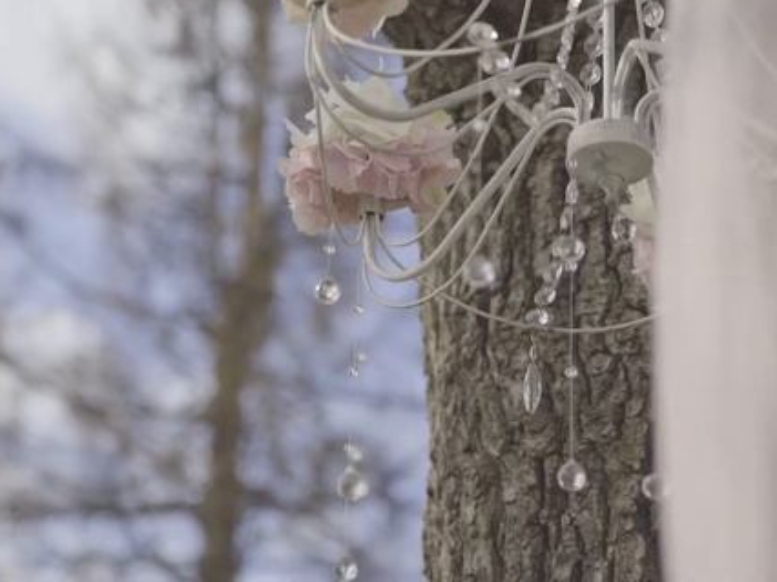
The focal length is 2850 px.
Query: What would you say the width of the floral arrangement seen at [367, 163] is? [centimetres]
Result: 13.3
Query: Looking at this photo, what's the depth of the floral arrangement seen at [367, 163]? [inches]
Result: 83.6
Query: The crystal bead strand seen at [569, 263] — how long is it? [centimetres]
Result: 21.9
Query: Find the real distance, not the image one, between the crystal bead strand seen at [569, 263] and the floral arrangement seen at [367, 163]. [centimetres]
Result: 18.1
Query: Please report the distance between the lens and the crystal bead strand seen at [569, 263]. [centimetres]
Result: 204.6
